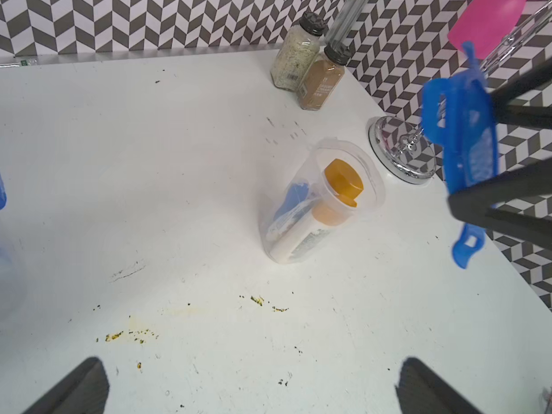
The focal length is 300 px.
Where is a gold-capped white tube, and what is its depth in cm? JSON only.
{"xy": [343, 183], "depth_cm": 29.6}
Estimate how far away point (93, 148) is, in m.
0.36
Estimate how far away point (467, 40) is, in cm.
53.6
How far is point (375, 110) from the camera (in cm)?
65.0
